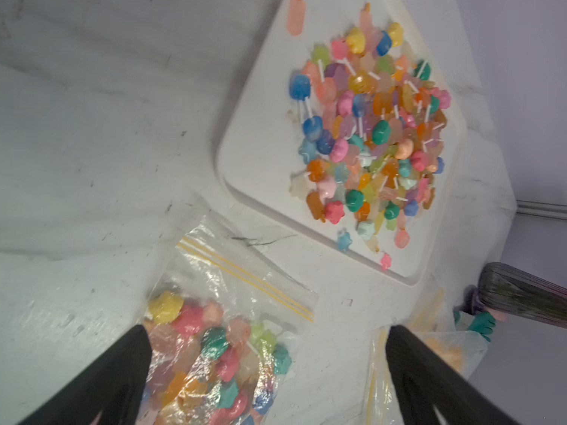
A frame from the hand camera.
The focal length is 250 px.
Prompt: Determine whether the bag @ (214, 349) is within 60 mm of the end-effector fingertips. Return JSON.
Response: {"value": false}

